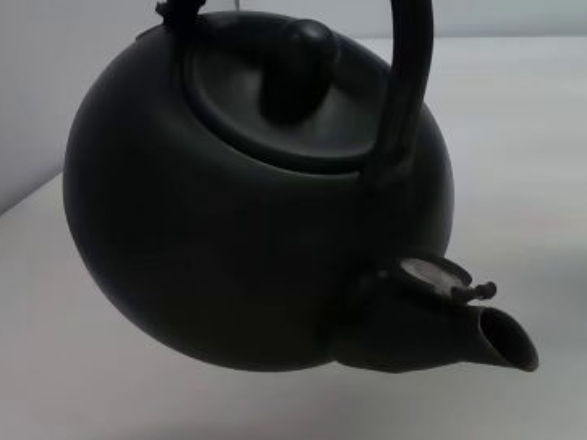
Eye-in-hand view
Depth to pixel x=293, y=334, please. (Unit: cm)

About 27.8 centimetres

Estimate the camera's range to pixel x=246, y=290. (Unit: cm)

About 27.2 centimetres

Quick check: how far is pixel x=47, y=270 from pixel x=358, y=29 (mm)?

About 471 millimetres

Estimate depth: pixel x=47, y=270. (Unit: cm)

About 55.7 centimetres

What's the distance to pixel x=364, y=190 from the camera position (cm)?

About 27.2 centimetres

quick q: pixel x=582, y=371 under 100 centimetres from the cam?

Yes

